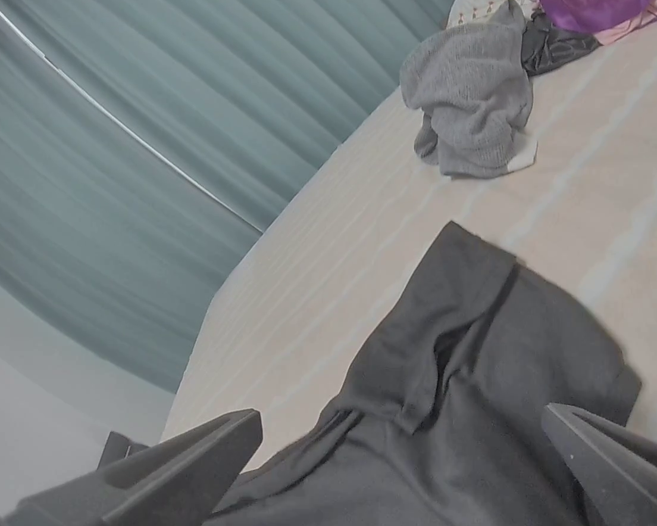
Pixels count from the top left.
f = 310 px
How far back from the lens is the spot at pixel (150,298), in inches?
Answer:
71.6
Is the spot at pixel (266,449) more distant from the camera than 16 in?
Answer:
no
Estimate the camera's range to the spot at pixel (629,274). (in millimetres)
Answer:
114
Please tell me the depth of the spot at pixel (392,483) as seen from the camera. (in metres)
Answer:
0.166
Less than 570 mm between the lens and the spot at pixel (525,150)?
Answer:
yes
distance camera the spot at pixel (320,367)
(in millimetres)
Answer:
320
